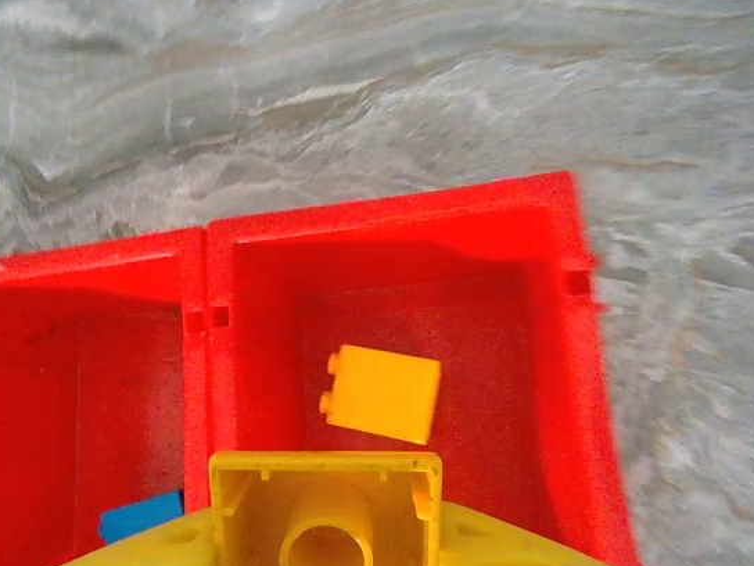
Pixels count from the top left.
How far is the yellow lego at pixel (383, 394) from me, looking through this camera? 206 mm
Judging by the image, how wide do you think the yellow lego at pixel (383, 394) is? 39 mm
